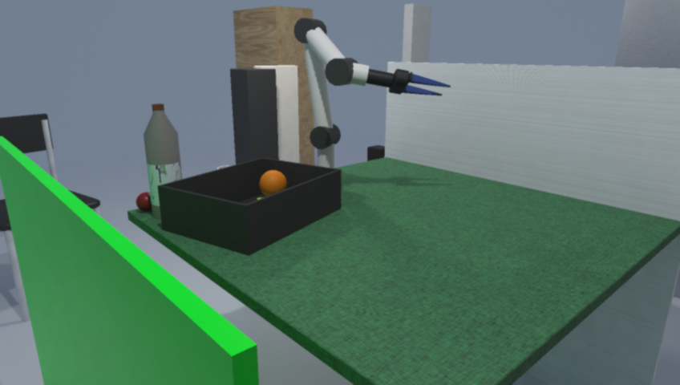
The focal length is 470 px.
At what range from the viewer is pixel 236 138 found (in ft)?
8.98

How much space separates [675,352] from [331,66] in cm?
179.3

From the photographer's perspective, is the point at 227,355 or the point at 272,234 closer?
the point at 227,355

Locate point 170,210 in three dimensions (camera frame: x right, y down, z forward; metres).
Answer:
(-0.427, 0.045, 1.179)

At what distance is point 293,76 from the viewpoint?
2803 mm

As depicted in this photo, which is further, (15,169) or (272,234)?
(272,234)

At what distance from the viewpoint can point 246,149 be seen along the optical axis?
2672mm

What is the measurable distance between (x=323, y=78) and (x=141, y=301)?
1.19 metres

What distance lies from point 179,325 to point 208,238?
0.76m

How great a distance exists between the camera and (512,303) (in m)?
0.87

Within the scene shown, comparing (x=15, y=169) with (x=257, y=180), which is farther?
(x=257, y=180)

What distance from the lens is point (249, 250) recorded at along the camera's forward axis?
41.97 inches

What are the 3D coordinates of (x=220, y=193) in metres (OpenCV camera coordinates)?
(-0.348, 0.004, 1.365)

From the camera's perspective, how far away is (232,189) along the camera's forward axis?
55.22 inches

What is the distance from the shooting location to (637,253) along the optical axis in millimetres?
1092

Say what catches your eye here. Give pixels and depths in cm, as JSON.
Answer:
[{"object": "ball", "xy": [144, 201], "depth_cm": 132.6}, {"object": "bottle", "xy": [161, 154], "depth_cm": 124.1}]

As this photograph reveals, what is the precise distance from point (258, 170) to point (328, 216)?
0.31m

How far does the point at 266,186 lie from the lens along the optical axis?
1.34 m
